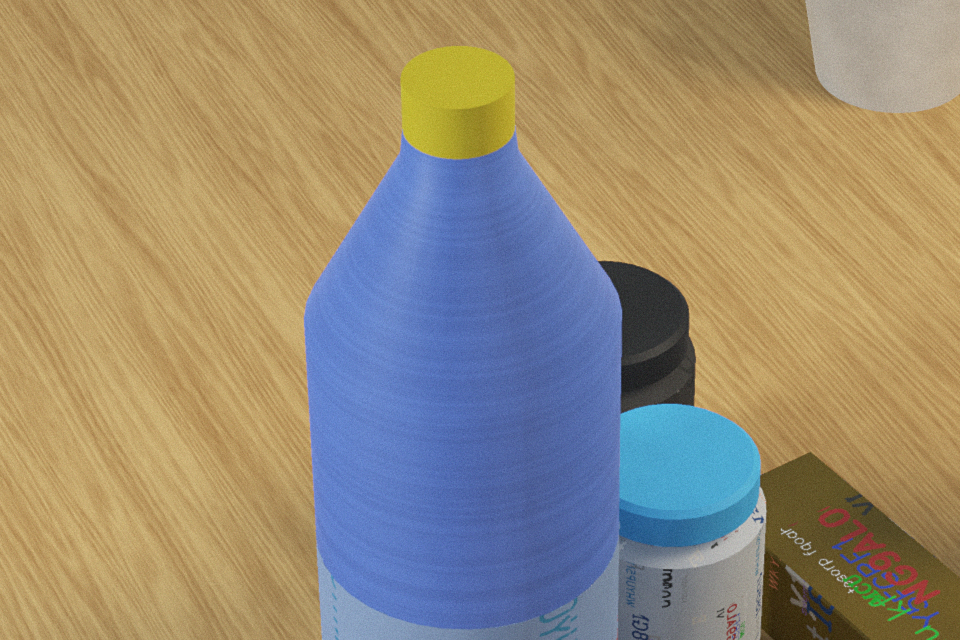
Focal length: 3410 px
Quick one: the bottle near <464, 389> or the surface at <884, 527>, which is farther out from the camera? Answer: the surface at <884, 527>
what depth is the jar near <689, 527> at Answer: 104.1 cm
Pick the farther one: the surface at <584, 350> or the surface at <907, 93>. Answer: the surface at <907, 93>
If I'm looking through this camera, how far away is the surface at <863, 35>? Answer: 140.4 cm
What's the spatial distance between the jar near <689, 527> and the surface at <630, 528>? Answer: 1.8 cm
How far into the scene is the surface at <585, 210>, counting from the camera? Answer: 137.9 cm
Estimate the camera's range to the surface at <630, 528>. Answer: 104.5 cm
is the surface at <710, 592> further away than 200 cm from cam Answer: no
